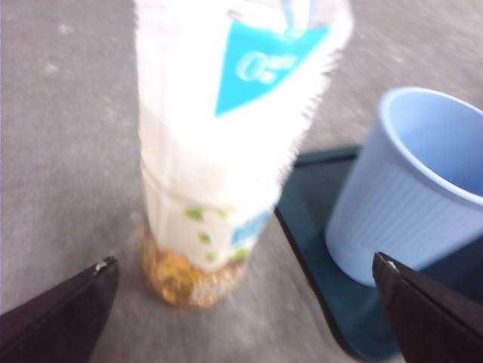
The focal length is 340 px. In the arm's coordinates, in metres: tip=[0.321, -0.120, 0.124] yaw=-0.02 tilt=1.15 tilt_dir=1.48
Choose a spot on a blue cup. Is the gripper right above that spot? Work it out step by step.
Blue cup: at (410, 203)
Going straight down, the gripper lands at: (221, 357)
Gap right in the picture ≈ 0.078 m
Gap up in the picture ≈ 0.042 m
Picture right, in the arm's axes = (cos(yaw), sin(yaw)) = (cos(-0.02), sin(-0.02)) = (1.000, -0.020)
Picture up, in the arm's axes = (-sin(yaw), cos(yaw)) = (0.020, 1.000)
Move = gap right * picture right + gap up * picture up = 0.078 * (1.000, -0.020) + 0.042 * (0.020, 1.000) = (0.079, 0.040) m
Target = tip + move = (0.321, -0.120) + (0.079, 0.040) = (0.400, -0.080) m
Distance to move = sqrt(0.079^2 + 0.040^2) = 0.089 m
Lined up (within 0.02 m)? 0.089 >= 0.02, so no
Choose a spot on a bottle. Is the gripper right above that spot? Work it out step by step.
Bottle: at (234, 72)
Going straight down, the gripper lands at: (221, 357)
Gap right in the picture ≈ -0.014 m, after correcting for the viewing angle (in raw pixels, the point is right of the landing spot)
Gap up in the picture ≈ 0.017 m
Picture right, in the arm's axes = (cos(yaw), sin(yaw)) = (cos(-0.02), sin(-0.02)) = (1.000, -0.020)
Picture up, in the arm's axes = (-sin(yaw), cos(yaw)) = (0.020, 1.000)
Move = gap right * picture right + gap up * picture up = -0.014 * (1.000, -0.020) + 0.017 * (0.020, 1.000) = (-0.014, 0.017) m
Target = tip + move = (0.321, -0.120) + (-0.014, 0.017) = (0.307, -0.103) m
Distance to move = sqrt((-0.014)^2 + 0.017^2) = 0.022 m
Lined up (within 0.02 m)? 0.022 >= 0.02, so no
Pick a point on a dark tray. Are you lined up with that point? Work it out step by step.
Dark tray: at (351, 305)
Going straight down, the gripper lands at: (221, 357)
Gap right in the picture ≈ 0.080 m
Gap up in the picture ≈ 0.033 m
Picture right, in the arm's axes = (cos(yaw), sin(yaw)) = (cos(-0.02), sin(-0.02)) = (1.000, -0.020)
Picture up, in the arm's axes = (-sin(yaw), cos(yaw)) = (0.020, 1.000)
Move = gap right * picture right + gap up * picture up = 0.080 * (1.000, -0.020) + 0.033 * (0.020, 1.000) = (0.081, 0.031) m
Target = tip + move = (0.321, -0.120) + (0.081, 0.031) = (0.402, -0.089) m
Distance to move = sqrt(0.081^2 + 0.031^2) = 0.087 m
Lined up (within 0.02 m)? 0.087 >= 0.02, so no
